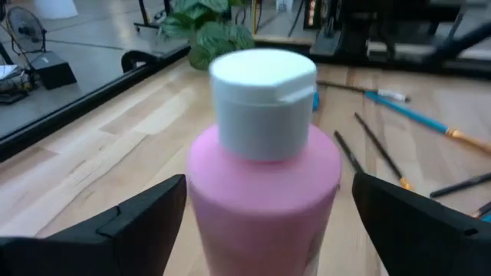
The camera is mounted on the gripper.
**Question:** what is distance of the pink paint bottle to the camera
Tell me briefly.
**Answer:** The pink paint bottle sits 6.7 centimetres from the camera.

**Question:** In the gripper's frame, what is the left/right and up/down move toward the white cap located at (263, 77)? Use a full sentence.
**Answer:** Getting the TCP in line with the white cap takes 0.6 centimetres left and 4.9 centimetres up.

**Question:** If I want the fingers aimed exactly at the pink paint bottle, how do I shift them without going forward? Use a full sentence.
**Answer:** Pointing the fingers straight at the pink paint bottle calls for a shift of 0.5 centimetres left and 2.6 centimetres up.

**Question:** camera to the white cap distance pls
Use a full sentence.
**Answer:** The z-distance from the camera to the white cap is 5.7 centimetres.

